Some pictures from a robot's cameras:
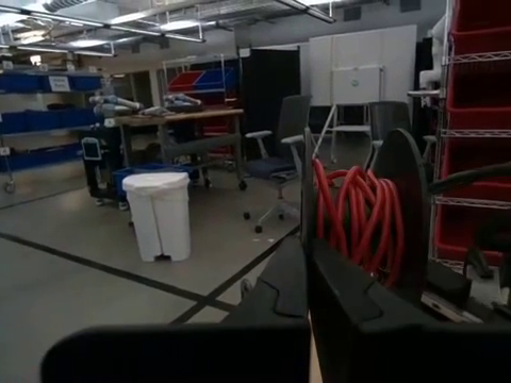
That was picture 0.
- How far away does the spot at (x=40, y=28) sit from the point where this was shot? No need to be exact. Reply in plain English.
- The spot at (x=40, y=28) has a depth from the camera of 5.6 meters.
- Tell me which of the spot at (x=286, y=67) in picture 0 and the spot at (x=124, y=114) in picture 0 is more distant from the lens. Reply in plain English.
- Depth comparison of the spot at (x=286, y=67) in picture 0 and the spot at (x=124, y=114) in picture 0: the farther is the spot at (x=286, y=67) in picture 0.
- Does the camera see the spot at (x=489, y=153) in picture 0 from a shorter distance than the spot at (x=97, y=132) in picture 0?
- Yes
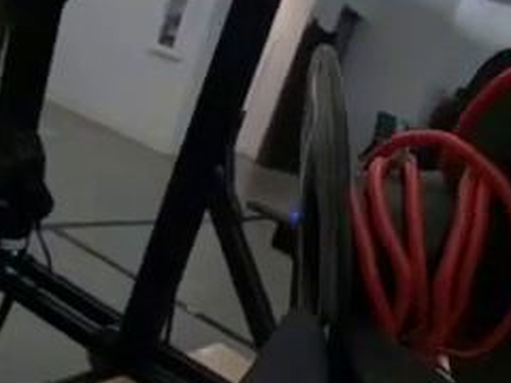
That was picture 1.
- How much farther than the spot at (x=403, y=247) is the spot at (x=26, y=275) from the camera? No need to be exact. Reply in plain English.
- The depth of the spot at (x=26, y=275) exceeds that of the spot at (x=403, y=247) by 0.7 meters.
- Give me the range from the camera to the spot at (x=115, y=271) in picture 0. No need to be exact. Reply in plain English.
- Measured from the camera, the spot at (x=115, y=271) in picture 0 is 2.5 meters away.
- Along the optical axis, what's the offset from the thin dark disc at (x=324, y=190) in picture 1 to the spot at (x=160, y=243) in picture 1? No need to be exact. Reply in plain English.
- Compared with the thin dark disc at (x=324, y=190) in picture 1, the spot at (x=160, y=243) in picture 1 is farther from the lens by 0.6 meters.
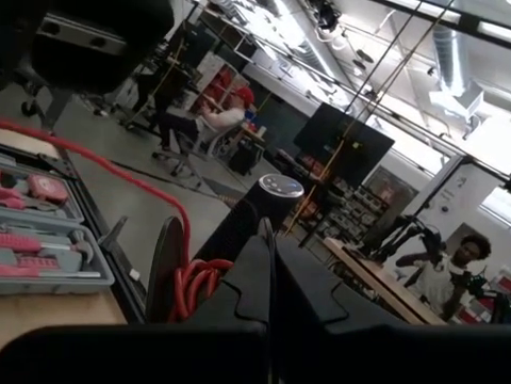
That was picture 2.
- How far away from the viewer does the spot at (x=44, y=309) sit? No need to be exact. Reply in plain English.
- The estimated depth of the spot at (x=44, y=309) from the camera is 0.4 meters.
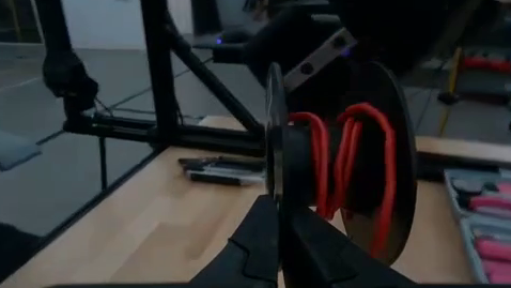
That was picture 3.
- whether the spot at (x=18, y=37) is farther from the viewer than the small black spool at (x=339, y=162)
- Yes
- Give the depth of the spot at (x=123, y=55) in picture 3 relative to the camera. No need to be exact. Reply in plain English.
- The spot at (x=123, y=55) in picture 3 sits 5.1 meters from the camera.
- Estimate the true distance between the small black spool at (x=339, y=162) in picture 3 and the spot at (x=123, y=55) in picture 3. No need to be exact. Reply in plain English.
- The distance separating the small black spool at (x=339, y=162) in picture 3 and the spot at (x=123, y=55) in picture 3 is roughly 5.5 meters.
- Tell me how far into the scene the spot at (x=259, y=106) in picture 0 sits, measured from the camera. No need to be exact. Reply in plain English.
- Seen from the camera, the spot at (x=259, y=106) in picture 0 lies at a depth of 4.1 meters.
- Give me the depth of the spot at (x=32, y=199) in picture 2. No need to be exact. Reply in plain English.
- Relative to the camera, the spot at (x=32, y=199) in picture 2 sits at a depth of 0.5 meters.
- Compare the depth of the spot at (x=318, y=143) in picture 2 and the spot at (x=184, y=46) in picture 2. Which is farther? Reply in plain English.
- Of the spot at (x=318, y=143) in picture 2 and the spot at (x=184, y=46) in picture 2, the more remote from the camera is the spot at (x=184, y=46) in picture 2.
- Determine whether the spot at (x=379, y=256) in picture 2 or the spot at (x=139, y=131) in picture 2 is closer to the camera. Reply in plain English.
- Out of the spot at (x=379, y=256) in picture 2 and the spot at (x=139, y=131) in picture 2, closest to the camera is the spot at (x=379, y=256) in picture 2.
